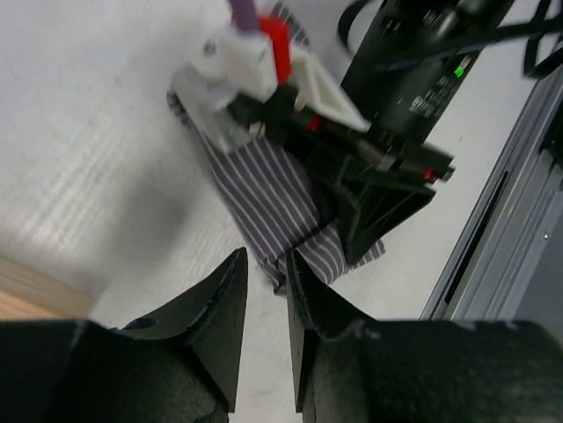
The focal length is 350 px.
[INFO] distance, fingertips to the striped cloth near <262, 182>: 103 millimeters
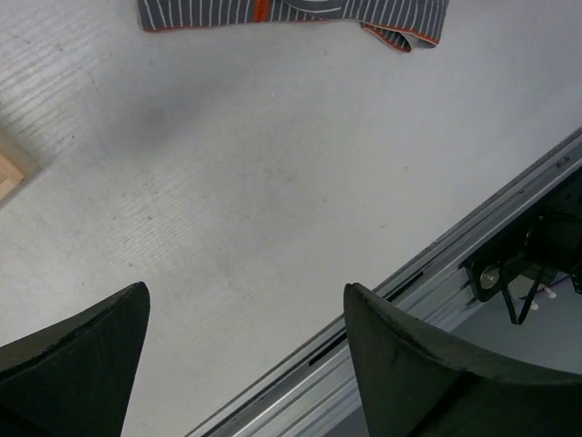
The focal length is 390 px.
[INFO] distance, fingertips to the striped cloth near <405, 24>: 262 millimeters
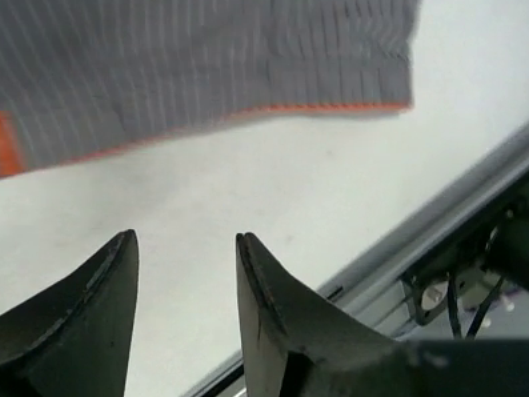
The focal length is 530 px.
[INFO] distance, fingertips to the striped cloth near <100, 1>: 112 millimeters
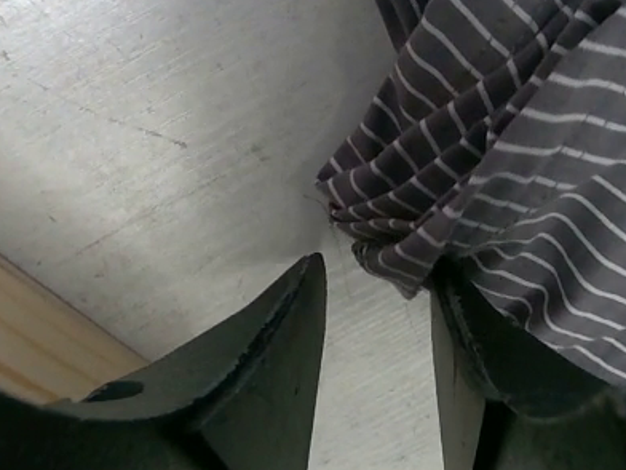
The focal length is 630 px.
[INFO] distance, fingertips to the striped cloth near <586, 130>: 57 millimeters
